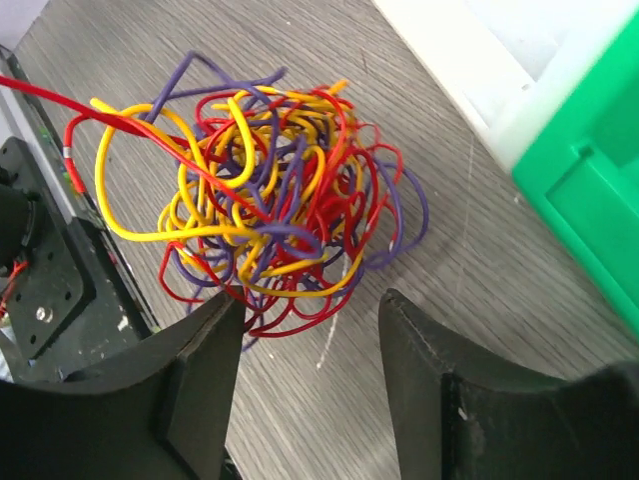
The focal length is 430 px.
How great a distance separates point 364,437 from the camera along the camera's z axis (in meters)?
0.179

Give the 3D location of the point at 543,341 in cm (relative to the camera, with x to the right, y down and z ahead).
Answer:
(8.3, 3.7, 15.8)

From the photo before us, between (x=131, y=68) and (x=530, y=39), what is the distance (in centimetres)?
28.0

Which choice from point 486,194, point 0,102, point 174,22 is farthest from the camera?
point 0,102

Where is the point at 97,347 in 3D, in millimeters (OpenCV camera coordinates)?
(-138, 67, 265)

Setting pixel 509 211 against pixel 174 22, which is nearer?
pixel 509 211

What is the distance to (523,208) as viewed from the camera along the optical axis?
0.174m

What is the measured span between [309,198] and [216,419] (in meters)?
0.067

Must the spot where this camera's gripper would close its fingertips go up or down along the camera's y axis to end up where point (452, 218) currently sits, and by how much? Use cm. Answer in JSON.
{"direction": "up", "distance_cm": 2.9}

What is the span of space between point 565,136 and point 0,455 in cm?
14.3

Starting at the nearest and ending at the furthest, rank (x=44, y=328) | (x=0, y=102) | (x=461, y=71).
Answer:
(x=461, y=71)
(x=44, y=328)
(x=0, y=102)

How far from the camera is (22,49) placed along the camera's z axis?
1.421ft

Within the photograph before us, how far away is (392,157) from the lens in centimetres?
20.6

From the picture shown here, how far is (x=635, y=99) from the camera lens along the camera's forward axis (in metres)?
0.117

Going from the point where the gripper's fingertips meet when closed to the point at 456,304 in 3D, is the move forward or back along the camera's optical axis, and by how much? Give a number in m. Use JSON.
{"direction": "forward", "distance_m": 0.027}

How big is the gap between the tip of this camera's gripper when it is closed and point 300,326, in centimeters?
5.9

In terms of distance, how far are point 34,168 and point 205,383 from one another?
0.338 metres

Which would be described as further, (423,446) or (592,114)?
(592,114)

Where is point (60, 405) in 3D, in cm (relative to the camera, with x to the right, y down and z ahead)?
(-2.7, 1.7, 4.5)

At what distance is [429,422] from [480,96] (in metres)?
0.120

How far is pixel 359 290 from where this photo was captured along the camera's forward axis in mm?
197

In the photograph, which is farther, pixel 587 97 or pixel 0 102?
pixel 0 102

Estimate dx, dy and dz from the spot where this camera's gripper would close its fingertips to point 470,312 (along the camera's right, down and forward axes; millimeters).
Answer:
(64, 9, 23)

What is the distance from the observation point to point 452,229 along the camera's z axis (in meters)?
0.185

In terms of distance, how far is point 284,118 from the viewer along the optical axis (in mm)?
141

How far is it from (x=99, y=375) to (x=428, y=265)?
141 millimetres

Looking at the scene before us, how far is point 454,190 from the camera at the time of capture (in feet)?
0.619
